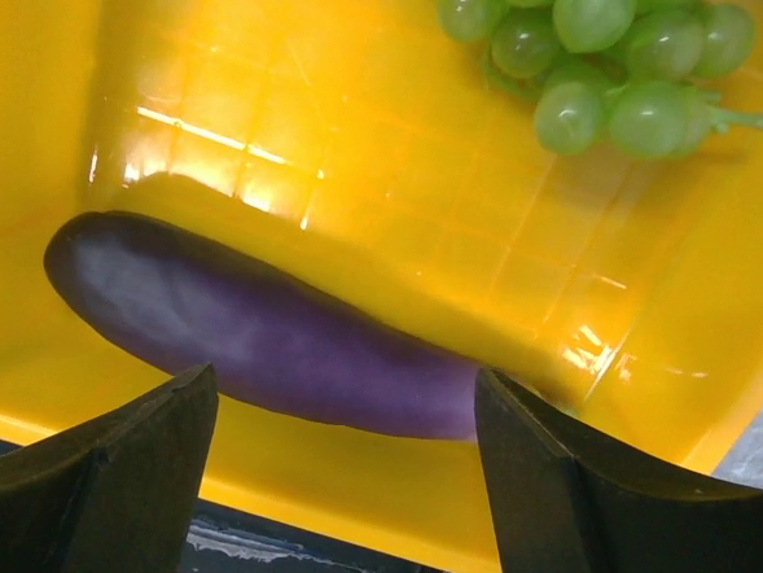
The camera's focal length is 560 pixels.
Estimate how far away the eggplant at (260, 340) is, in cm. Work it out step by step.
Actual span ≈ 4.7 cm
Endpoints: (236, 398), (289, 274)
Apparent span = √((289 - 236)² + (398 - 274)²) = 135 px
Depth = focal length · actual span / apparent span = 560 · 4.7 / 135 = 19.5 cm
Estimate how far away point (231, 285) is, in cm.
18.2
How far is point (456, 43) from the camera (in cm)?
18.2
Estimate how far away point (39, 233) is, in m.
0.192
